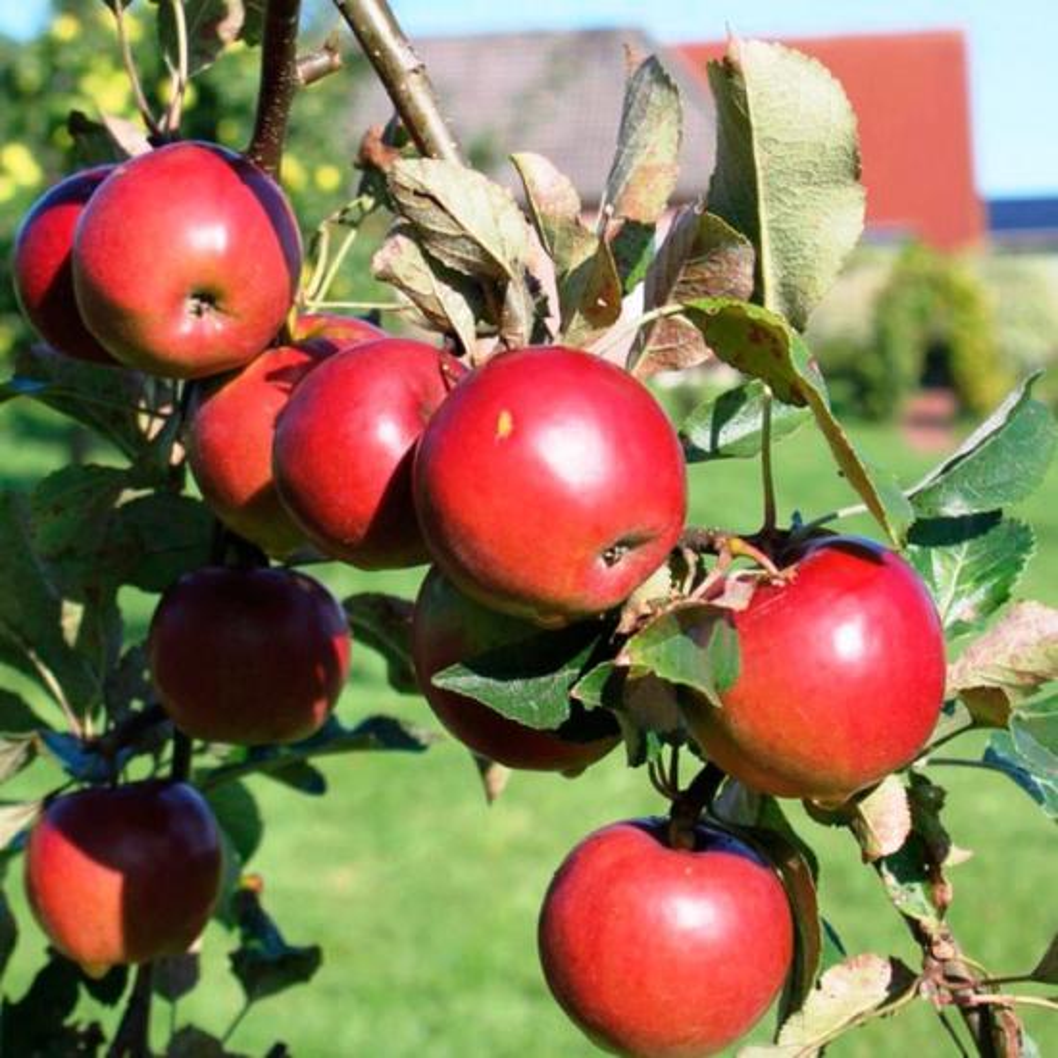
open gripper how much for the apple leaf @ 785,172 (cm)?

around 3.8 centimetres

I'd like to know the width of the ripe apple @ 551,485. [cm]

around 7.0 centimetres

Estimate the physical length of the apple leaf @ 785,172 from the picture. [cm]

around 7.2 centimetres

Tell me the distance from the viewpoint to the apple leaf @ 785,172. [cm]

around 69.9 centimetres

